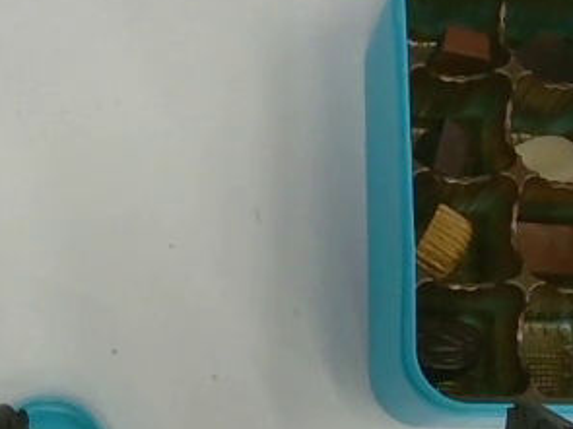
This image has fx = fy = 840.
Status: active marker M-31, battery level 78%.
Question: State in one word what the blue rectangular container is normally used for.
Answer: Storage

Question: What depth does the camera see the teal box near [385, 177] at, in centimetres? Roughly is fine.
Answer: The teal box near [385, 177] sits about 34 centimetres away.

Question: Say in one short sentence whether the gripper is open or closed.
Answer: The gripper is open.

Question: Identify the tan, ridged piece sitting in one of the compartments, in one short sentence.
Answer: It is a piece of chocolate candy.

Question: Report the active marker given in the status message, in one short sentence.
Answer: The active marker is M-31.

